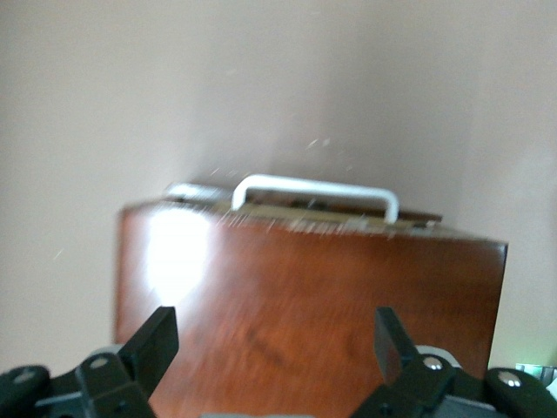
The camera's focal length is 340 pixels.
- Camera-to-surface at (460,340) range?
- Roughly 31.1 cm.
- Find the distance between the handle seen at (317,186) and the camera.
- The depth is 34.1 cm.
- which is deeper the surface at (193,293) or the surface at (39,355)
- That would be the surface at (39,355).
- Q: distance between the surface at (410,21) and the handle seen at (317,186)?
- They're about 32.5 cm apart.
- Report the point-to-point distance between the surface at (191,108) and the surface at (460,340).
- I get 42.6 cm.
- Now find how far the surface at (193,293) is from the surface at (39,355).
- Around 36.7 cm.
